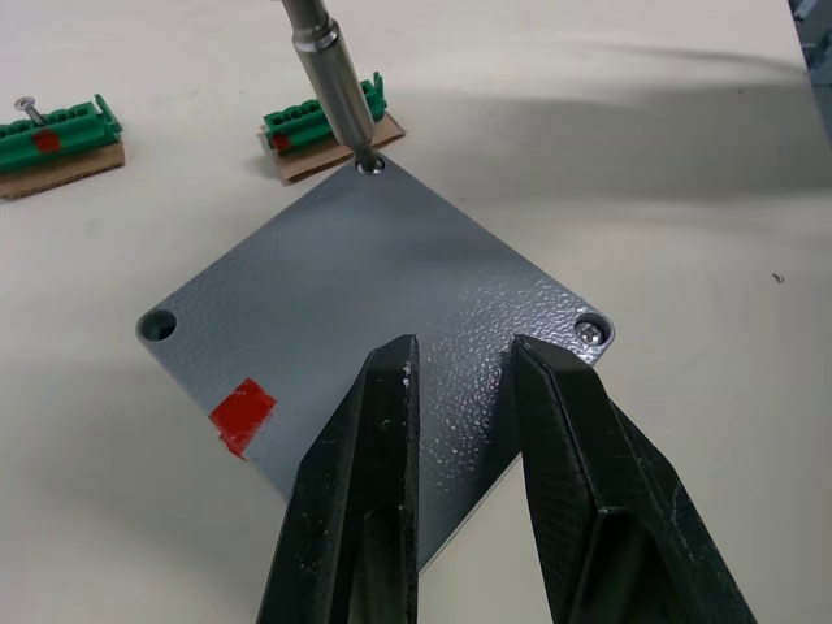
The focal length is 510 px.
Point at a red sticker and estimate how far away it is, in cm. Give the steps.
Pixel: (243, 412)
Edges: (224, 443), (257, 384)
Span in pixels = sqrt((257 - 224)^2 + (443 - 384)^2) = 68 px
Real span: about 1.3 cm
Depth = focal length * real span / span in pixels = 510 * 1.3 / 68 = 9.8 cm
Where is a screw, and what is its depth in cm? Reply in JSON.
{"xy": [371, 163], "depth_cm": 12.6}
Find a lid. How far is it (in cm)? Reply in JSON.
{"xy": [378, 320], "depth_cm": 10.8}
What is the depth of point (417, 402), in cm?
8.1
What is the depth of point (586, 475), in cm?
6.3
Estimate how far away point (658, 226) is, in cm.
20.4
